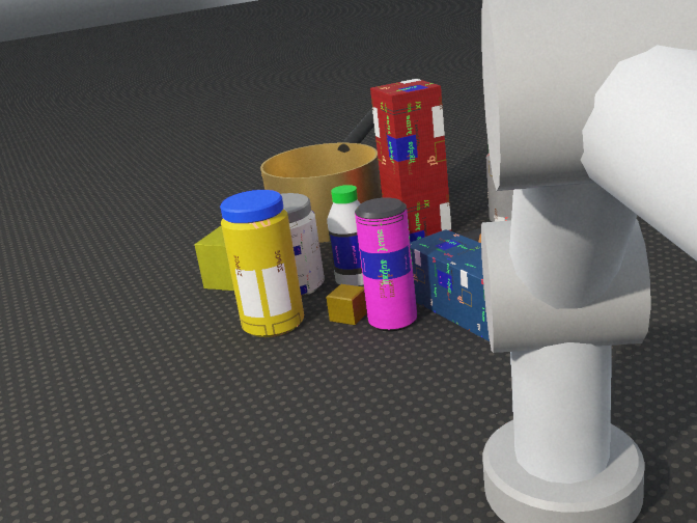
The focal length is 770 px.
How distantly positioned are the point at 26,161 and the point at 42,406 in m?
1.12

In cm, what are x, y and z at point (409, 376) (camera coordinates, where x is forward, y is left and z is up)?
(73.3, -5.8, -10.9)

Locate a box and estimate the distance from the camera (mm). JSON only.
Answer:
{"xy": [413, 153], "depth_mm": 978}

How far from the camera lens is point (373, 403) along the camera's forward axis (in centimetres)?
69.9

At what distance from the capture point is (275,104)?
1.99 metres

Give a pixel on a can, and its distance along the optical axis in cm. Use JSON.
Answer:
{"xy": [386, 264], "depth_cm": 78.1}

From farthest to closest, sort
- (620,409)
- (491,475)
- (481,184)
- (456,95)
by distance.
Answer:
(456,95) → (481,184) → (620,409) → (491,475)

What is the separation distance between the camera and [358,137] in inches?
47.27

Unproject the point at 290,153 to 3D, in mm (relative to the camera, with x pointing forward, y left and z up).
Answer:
(1177, 88, 165)

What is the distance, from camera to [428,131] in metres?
0.98

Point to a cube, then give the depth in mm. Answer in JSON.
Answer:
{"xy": [346, 304], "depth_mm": 831}

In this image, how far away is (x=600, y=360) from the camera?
0.49m

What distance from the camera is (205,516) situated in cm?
58.9

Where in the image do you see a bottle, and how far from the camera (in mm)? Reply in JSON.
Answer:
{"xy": [344, 236], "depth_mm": 905}

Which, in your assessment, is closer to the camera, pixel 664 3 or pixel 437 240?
pixel 664 3

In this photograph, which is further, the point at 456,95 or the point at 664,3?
the point at 456,95

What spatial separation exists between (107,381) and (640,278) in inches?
21.79

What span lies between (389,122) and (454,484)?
515 millimetres

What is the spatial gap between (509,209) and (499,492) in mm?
547

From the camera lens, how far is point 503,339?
1.555 feet

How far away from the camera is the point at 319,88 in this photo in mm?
2110
